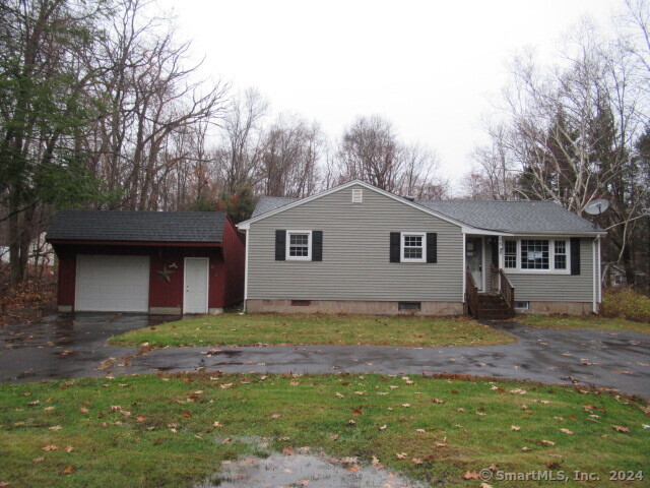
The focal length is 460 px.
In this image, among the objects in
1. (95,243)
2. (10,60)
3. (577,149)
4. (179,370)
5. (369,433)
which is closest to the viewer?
(369,433)

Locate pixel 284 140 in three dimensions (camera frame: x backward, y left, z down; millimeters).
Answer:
(-41375, 3608, -9271)

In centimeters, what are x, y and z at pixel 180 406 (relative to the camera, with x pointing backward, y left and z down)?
(-599, 189, 211)

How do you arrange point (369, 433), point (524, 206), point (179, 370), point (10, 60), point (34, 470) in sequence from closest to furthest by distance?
point (34, 470) < point (369, 433) < point (179, 370) < point (10, 60) < point (524, 206)

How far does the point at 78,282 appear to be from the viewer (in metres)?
18.0

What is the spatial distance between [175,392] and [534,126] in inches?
1238

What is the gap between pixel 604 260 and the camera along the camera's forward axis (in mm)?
35344

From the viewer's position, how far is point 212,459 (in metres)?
4.37

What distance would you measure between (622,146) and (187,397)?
31082 mm

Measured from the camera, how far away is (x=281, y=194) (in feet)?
130

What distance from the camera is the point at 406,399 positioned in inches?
252

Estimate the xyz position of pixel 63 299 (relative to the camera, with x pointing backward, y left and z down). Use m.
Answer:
(-17.81, 10.13, 2.14)

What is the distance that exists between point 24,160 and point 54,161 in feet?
5.22

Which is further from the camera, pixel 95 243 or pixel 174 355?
pixel 95 243

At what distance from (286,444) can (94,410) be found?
2667 mm

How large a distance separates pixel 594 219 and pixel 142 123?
101ft

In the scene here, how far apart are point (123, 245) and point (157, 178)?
596 inches

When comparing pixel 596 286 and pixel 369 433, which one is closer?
pixel 369 433

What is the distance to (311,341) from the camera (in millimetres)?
11516

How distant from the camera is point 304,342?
11.3 m

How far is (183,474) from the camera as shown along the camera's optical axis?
404 cm

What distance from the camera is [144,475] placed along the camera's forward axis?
13.1 feet

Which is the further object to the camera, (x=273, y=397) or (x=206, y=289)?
(x=206, y=289)
